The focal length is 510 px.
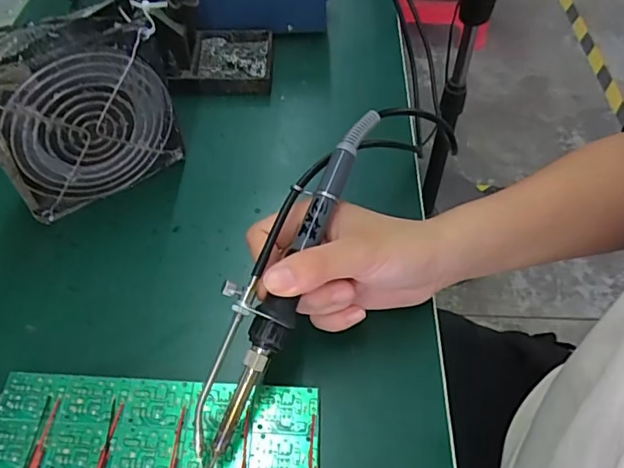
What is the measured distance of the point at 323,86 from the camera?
46.7 centimetres

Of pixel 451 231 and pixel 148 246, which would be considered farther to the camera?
pixel 148 246

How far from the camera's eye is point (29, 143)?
0.31 meters

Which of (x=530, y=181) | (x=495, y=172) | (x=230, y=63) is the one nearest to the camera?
(x=530, y=181)

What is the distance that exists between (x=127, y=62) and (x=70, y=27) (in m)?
0.04

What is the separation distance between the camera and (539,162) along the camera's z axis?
1489 millimetres

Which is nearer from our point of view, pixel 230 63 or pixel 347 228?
pixel 347 228

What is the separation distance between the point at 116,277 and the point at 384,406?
0.19 m

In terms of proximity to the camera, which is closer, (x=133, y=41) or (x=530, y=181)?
(x=133, y=41)

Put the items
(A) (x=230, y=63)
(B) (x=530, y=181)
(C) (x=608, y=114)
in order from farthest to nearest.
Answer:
(C) (x=608, y=114) > (A) (x=230, y=63) > (B) (x=530, y=181)

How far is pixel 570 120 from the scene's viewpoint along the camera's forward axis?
160.5cm

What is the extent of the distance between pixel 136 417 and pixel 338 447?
0.11 meters

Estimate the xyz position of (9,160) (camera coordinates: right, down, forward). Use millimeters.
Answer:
(-189, -46, 310)

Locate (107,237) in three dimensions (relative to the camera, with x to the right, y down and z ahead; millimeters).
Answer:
(-146, 3, 359)

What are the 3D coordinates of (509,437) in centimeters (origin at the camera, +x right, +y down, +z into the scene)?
(16.6, 17.2, 44.7)

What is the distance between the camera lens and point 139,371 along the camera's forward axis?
0.993 feet

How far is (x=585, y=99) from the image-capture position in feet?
5.46

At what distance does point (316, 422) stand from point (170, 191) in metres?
0.20

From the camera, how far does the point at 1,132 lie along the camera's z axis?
11.62 inches

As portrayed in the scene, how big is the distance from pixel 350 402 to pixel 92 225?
21.9cm

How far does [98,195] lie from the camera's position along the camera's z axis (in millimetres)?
374

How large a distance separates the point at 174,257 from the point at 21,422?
0.439 ft

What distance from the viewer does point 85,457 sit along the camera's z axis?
261 millimetres
